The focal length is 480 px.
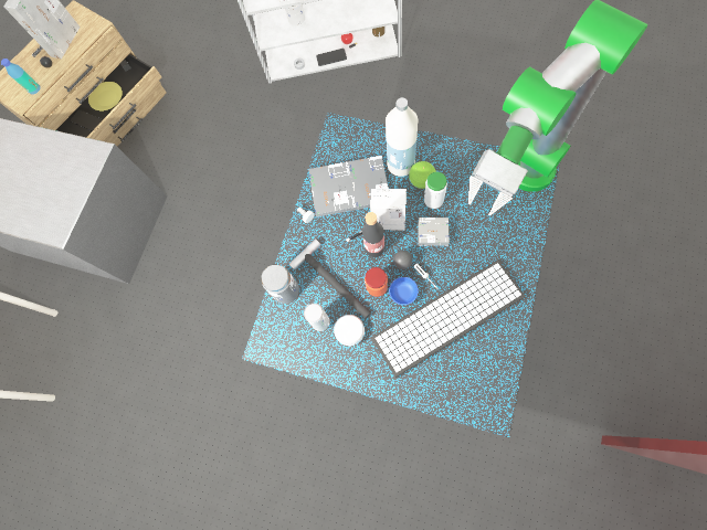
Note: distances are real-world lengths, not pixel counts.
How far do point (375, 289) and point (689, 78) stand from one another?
2.057 meters

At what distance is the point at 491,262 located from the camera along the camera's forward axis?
141.7 centimetres

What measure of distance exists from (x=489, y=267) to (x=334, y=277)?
45.2 centimetres

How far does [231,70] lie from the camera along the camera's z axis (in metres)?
2.558

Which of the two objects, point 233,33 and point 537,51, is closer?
point 537,51

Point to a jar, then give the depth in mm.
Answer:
[280,284], 1298 mm

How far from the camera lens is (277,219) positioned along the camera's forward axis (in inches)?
89.16

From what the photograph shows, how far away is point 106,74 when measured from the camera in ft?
7.481

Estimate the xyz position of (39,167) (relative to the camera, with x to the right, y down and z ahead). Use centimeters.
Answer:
(-123.3, -38.4, 190.0)

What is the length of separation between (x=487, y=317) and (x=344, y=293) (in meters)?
0.410

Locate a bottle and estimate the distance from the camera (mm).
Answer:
(373, 235), 1305 mm

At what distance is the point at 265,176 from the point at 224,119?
0.404m

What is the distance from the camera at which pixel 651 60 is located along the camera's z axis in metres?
2.357

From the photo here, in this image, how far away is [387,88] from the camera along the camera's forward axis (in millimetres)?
2437

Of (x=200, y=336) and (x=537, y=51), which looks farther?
(x=537, y=51)

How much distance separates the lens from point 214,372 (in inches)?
81.32

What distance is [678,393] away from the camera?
6.179ft

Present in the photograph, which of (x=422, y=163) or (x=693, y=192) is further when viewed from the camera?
(x=693, y=192)

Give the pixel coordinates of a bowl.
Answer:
(403, 290)

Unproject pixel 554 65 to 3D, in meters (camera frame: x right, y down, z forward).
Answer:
(0.422, -0.420, 1.018)

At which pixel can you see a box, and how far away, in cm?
(389, 208), 132.8 cm
